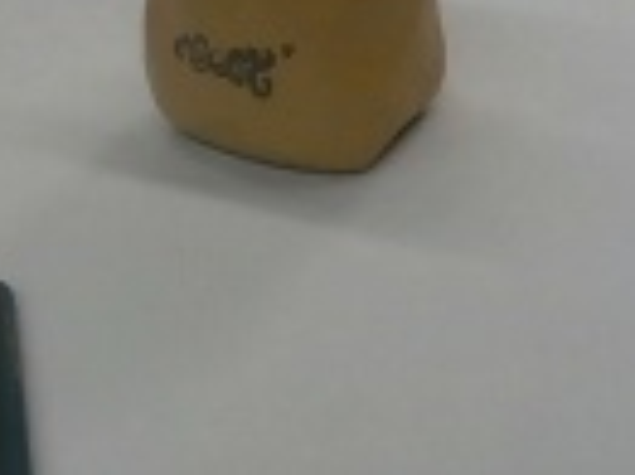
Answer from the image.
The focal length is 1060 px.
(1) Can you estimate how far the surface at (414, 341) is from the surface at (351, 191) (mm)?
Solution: about 64 mm
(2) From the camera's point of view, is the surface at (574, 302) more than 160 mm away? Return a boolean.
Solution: true
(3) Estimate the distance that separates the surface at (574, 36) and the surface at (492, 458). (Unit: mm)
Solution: about 187 mm
